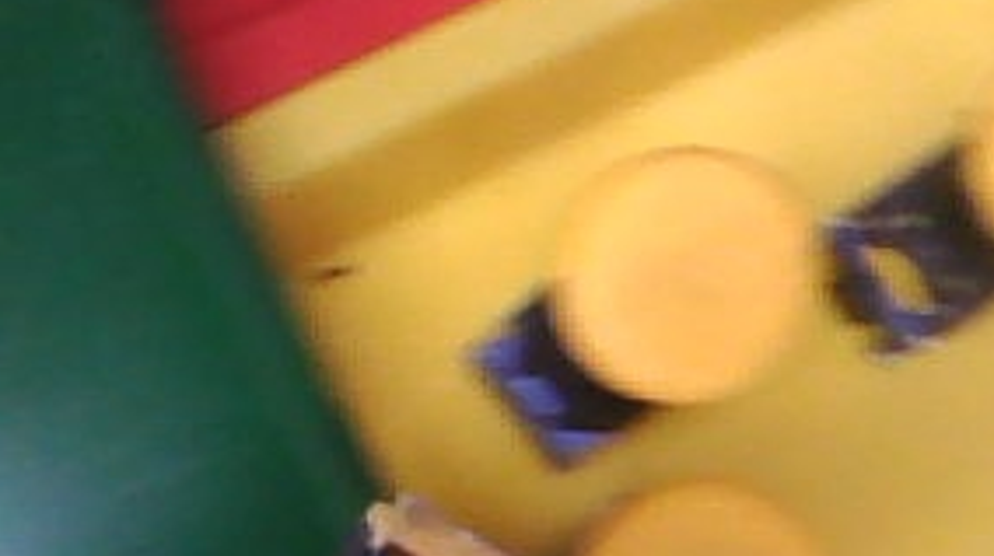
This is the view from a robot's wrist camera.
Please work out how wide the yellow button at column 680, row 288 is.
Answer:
Roughly 3.8cm
